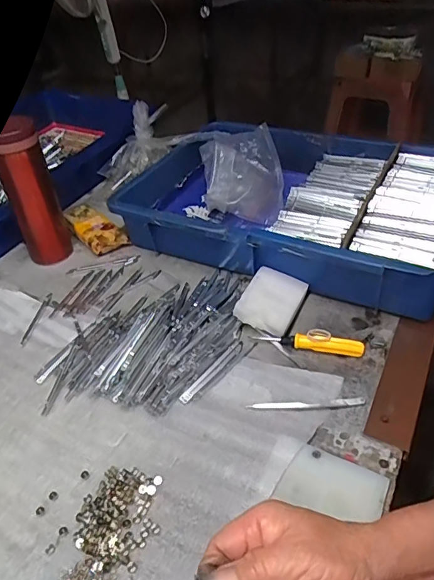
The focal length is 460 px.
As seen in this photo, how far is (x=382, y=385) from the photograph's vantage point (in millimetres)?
424

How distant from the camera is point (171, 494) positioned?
37.3 cm

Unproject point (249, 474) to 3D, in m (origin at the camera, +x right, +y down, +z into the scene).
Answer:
(0.026, 0.150, 0.373)

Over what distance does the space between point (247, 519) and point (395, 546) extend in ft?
0.283

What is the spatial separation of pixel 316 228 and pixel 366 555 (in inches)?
14.73

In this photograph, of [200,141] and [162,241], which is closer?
[162,241]

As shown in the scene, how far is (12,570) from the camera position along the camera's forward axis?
341 millimetres

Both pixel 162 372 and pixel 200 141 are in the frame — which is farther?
pixel 200 141

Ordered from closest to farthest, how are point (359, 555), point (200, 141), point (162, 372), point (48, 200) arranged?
point (359, 555) < point (162, 372) < point (48, 200) < point (200, 141)

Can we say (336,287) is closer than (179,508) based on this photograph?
No

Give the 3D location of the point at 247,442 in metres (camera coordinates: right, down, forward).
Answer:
(0.027, 0.131, 0.395)

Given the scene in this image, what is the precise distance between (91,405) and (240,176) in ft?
1.170

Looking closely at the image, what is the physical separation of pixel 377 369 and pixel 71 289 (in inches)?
14.74

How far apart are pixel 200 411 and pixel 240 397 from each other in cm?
4.1

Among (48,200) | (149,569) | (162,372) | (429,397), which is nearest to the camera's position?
(149,569)

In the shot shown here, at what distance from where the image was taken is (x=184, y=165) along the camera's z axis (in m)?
0.713

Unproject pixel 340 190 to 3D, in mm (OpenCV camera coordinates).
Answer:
(162, -130, 600)

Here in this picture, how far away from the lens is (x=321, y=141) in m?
0.665

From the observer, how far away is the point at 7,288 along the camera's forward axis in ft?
1.921

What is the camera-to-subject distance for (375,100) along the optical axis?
1547 mm

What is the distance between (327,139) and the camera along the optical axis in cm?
65.8

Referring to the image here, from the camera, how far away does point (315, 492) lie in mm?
360

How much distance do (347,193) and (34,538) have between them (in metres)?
0.500
